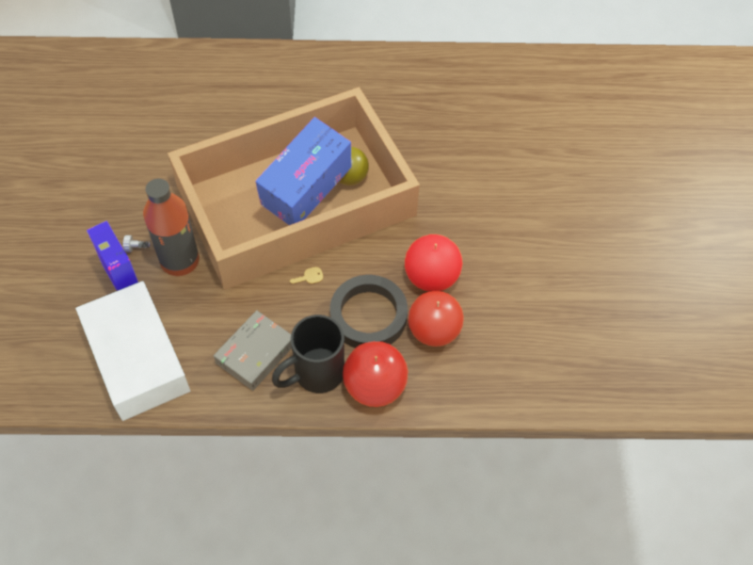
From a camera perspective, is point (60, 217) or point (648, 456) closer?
point (60, 217)

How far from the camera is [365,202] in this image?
4.165 ft

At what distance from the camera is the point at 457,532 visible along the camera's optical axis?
1.992 metres

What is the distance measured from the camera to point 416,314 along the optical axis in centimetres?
120.2

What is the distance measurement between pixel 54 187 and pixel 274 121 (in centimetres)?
34.3

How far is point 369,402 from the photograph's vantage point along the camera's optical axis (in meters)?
1.154

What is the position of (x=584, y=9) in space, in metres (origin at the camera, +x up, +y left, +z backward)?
(0.835, -0.639, -2.823)

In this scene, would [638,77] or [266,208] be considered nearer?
[266,208]

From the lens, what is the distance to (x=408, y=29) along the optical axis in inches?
108.97

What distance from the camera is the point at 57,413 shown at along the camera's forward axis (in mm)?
1183

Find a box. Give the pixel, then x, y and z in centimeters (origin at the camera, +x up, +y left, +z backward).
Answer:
(254, 350), at (-8.9, 16.0, -120.6)

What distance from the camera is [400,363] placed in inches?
45.49

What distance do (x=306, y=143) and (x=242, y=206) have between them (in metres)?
0.158

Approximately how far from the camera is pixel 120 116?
4.721 ft

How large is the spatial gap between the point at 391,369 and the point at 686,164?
60.2 cm

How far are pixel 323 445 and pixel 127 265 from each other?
99.1 cm

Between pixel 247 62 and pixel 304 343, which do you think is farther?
pixel 247 62

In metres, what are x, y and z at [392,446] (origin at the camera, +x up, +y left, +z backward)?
(-0.373, -0.035, -2.090)
